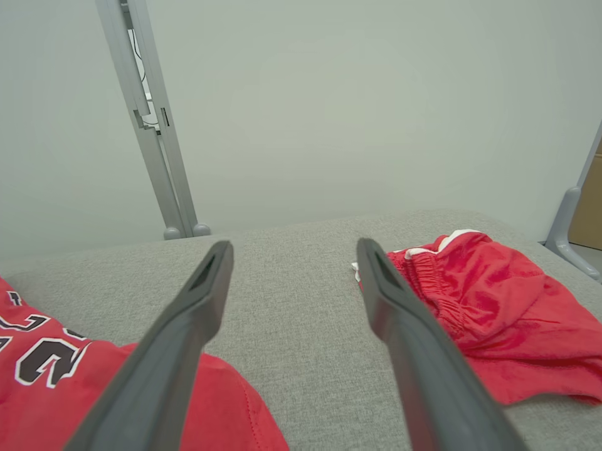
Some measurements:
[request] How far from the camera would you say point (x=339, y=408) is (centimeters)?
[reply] around 20.8 cm
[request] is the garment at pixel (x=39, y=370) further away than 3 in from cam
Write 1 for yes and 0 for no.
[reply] 1
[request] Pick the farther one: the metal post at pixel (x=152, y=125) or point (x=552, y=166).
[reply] point (x=552, y=166)
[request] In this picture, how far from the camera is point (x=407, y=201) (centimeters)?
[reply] around 76.1 cm
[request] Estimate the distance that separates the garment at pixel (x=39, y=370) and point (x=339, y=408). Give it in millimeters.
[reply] around 211 mm
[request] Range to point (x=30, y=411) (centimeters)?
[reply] around 17.1 cm
